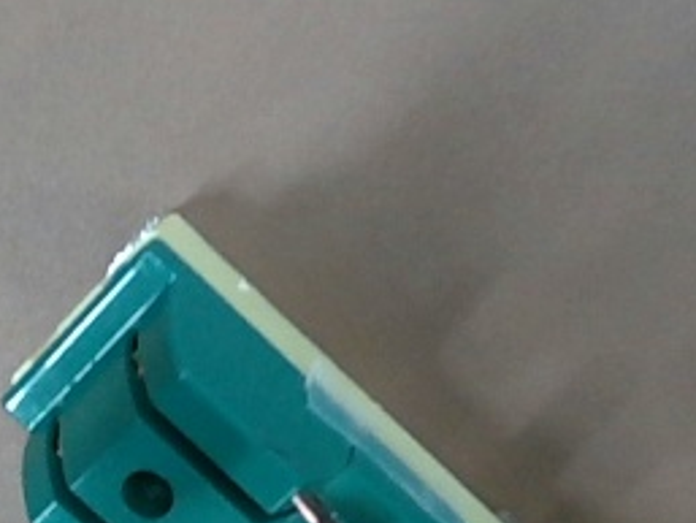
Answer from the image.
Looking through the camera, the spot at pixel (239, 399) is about 17.1 centimetres away.
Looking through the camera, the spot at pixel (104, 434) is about 17.0 centimetres away.
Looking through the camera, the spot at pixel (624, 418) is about 20.6 centimetres away.
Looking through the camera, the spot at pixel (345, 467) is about 18.2 centimetres away.
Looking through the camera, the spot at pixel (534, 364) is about 20.5 centimetres away.
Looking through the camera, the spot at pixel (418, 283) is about 20.3 centimetres away.
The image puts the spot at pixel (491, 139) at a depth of 19.4 centimetres.
